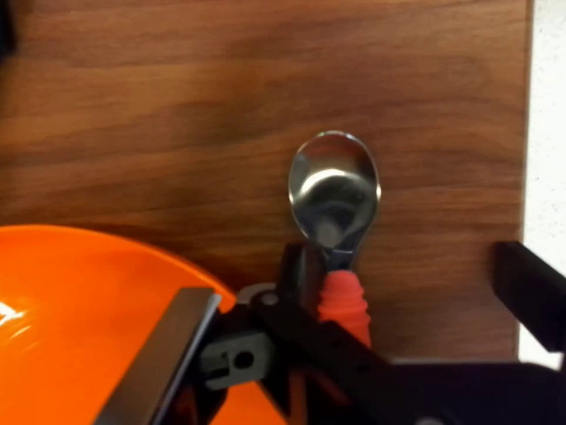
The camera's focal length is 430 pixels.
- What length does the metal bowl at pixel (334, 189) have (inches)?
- 1.9 inches
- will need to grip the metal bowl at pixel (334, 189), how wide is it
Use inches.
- 1.3 inches
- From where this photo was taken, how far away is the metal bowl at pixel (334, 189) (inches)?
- 5.9 inches
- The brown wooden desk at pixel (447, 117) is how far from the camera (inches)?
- 5.9 inches
